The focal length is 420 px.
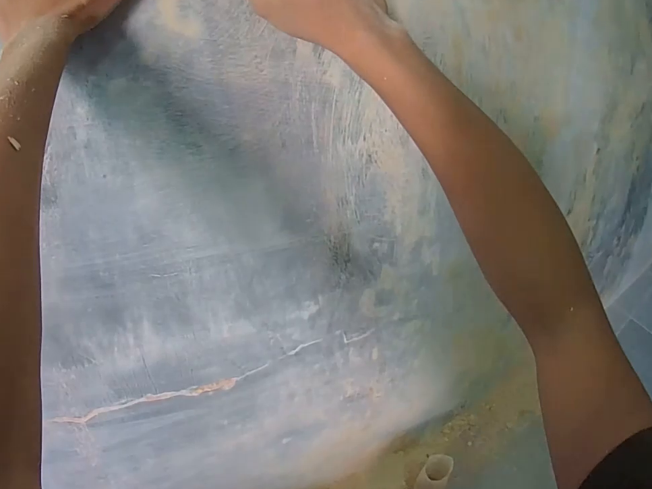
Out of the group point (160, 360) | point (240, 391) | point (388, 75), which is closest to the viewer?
point (388, 75)

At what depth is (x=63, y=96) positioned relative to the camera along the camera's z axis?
26.7cm

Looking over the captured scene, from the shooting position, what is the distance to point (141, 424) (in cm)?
45.8

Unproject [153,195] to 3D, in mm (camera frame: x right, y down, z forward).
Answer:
(-151, -44, 342)

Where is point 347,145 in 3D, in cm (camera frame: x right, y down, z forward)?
(2.5, -10.1, 42.1)

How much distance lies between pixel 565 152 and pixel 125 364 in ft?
2.536

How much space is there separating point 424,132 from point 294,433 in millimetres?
521

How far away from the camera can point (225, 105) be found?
341mm

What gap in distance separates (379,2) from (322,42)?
60 mm

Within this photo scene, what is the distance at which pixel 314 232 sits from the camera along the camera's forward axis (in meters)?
0.447

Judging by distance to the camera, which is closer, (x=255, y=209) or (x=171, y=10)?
(x=171, y=10)

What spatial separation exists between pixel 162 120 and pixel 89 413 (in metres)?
0.357

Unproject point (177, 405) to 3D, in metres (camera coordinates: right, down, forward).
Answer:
(-0.180, 0.206, 0.473)

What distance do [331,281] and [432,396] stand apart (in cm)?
44.3

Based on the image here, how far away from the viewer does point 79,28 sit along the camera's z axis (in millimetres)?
224

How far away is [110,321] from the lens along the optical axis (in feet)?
1.228

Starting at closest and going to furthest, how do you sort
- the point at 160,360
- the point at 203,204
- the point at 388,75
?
the point at 388,75 → the point at 203,204 → the point at 160,360

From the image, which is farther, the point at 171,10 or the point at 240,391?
the point at 240,391

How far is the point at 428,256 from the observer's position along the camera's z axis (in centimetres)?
56.2

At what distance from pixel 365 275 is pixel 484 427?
65.3cm

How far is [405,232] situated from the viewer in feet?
1.690

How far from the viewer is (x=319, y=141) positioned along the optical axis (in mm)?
402

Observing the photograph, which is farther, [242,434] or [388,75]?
[242,434]
